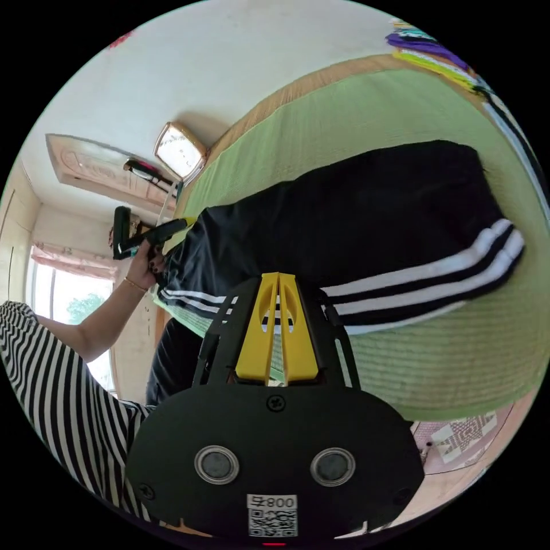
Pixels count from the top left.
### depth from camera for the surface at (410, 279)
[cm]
around 10.1cm

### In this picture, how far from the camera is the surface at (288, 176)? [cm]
around 22.4cm

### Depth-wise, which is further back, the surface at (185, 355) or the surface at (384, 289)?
the surface at (185, 355)

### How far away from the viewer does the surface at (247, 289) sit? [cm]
around 10.2cm

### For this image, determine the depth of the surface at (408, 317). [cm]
around 9.9cm

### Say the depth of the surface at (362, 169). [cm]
around 13.5cm

